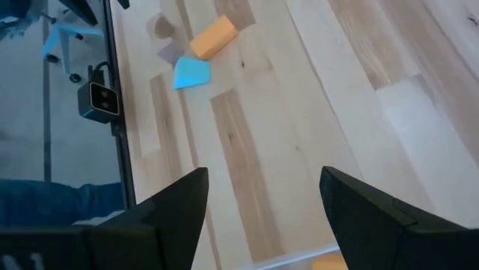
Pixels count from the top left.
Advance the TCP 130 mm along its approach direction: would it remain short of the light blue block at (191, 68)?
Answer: yes
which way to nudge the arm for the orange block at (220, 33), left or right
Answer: left
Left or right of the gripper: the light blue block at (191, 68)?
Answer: left
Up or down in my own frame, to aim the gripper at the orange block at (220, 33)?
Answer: up
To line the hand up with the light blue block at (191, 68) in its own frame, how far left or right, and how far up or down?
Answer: left: 7.7 cm / up: 2.8 cm
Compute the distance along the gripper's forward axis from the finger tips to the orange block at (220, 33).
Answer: approx. 24.7 cm
